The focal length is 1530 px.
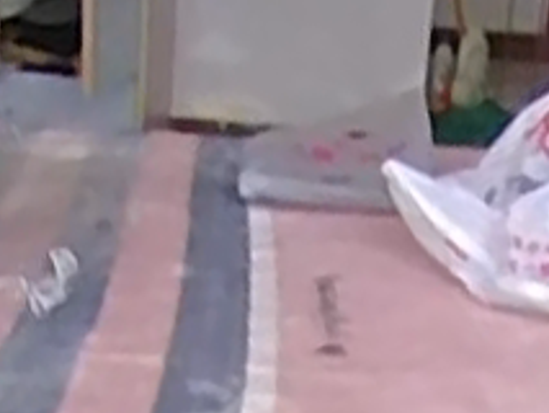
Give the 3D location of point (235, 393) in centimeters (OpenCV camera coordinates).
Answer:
(-3.7, 17.8, 145.7)

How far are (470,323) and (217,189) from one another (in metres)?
0.632

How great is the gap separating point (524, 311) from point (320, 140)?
69.8cm

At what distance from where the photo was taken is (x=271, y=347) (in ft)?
5.090

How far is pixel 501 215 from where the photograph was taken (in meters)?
1.744

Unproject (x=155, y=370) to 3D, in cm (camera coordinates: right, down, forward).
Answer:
(-11.4, 15.8, 147.6)

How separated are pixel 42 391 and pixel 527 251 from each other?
1.864 feet

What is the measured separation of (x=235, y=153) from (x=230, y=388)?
3.143ft

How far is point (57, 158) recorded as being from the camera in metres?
2.362

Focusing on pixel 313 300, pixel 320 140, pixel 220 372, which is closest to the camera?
pixel 220 372

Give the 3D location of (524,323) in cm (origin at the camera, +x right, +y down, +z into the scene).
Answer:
(27.9, 13.1, 169.4)

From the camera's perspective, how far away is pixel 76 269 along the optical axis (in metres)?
1.766

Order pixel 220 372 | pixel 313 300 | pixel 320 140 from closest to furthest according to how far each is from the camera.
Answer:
pixel 220 372, pixel 313 300, pixel 320 140

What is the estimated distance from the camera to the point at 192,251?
186.8 centimetres

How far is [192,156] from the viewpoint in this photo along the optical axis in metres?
2.479

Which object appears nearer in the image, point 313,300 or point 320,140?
point 313,300

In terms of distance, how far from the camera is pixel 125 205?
2068mm

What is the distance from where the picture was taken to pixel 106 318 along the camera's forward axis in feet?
5.379

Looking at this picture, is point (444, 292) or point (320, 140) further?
point (320, 140)

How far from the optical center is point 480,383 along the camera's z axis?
4.877 ft

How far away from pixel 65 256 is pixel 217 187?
477 mm

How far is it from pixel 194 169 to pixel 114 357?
0.923 m

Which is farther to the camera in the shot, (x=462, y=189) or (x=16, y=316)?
(x=462, y=189)
